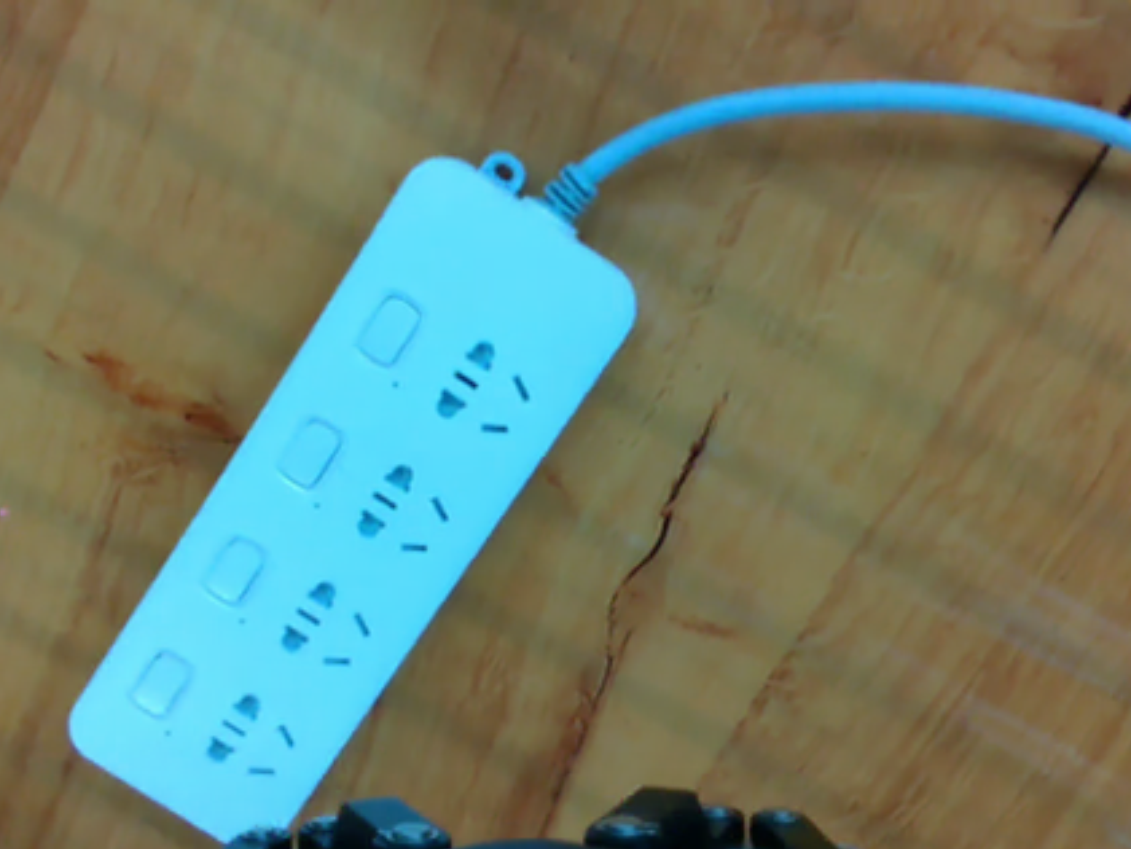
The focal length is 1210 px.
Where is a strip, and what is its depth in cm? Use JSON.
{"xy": [358, 498], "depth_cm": 35.3}
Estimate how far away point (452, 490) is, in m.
0.352
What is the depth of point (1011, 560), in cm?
38.1
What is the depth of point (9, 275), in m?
0.370
